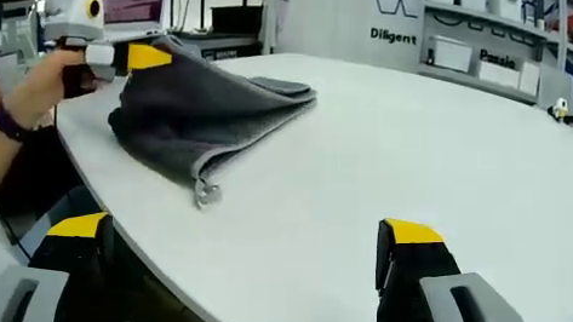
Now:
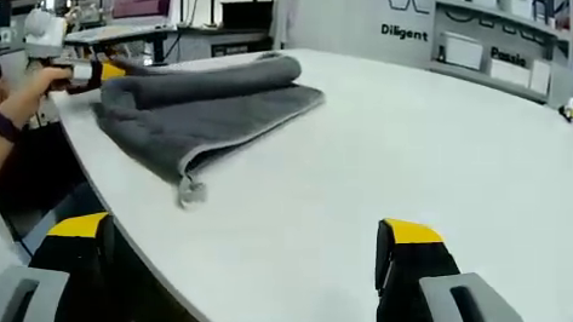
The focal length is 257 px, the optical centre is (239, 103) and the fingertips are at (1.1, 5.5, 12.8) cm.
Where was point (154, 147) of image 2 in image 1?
[165, 151]
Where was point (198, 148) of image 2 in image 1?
[210, 152]
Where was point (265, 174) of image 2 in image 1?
[266, 176]
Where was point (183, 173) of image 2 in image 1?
[197, 177]
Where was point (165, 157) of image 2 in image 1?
[178, 161]
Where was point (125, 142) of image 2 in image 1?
[135, 147]
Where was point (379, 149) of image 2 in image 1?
[369, 151]
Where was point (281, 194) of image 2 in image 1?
[281, 194]
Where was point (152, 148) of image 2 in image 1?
[163, 153]
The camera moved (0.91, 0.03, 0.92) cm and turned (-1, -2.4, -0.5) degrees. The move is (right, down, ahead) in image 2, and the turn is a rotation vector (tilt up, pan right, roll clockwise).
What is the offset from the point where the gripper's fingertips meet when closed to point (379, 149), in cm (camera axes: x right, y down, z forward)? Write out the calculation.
Match in image 1: (369, 151)
Lens distortion: too large to triangulate
Depth ~ 28.7 cm
Right of the camera ~ 17.7 cm
Down from the camera ~ 5.8 cm
From the fingertips = (right, down, depth) - fingertips = (17.7, 5.8, 28.7) - (1.1, 5.5, 12.8) = (16.6, 0.3, 15.9) cm
Between the fingers? no
